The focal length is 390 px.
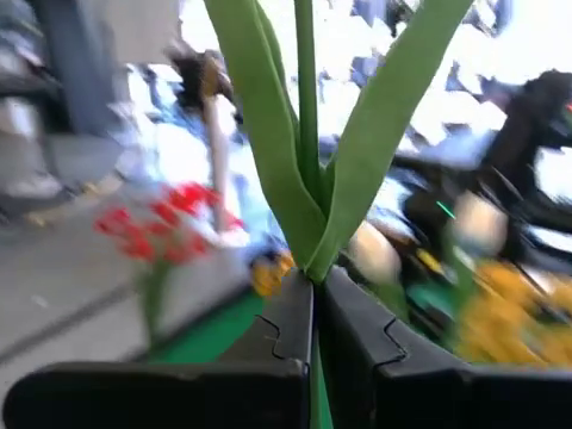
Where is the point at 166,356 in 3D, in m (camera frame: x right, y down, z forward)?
(-0.186, 0.221, 0.585)

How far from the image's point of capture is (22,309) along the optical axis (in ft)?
6.573

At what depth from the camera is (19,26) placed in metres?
2.470

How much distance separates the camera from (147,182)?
3.689 metres

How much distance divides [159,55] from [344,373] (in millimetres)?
4713

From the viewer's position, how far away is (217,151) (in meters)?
2.474

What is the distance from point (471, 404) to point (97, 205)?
3.604m

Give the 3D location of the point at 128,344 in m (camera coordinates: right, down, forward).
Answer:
(-0.765, 0.630, 1.811)

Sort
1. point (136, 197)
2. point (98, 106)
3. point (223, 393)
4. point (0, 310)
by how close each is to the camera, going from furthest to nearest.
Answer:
point (98, 106) > point (136, 197) > point (0, 310) > point (223, 393)

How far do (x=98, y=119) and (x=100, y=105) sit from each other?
18.8 cm

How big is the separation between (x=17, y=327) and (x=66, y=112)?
3721mm

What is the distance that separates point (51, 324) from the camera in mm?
1908

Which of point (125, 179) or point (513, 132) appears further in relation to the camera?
point (125, 179)

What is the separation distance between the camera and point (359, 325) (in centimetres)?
7.3

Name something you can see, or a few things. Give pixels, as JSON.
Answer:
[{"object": "green stem", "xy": [306, 142]}]

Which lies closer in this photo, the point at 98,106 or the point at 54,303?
the point at 54,303

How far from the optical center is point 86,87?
15.582ft

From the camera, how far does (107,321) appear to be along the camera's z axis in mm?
1955
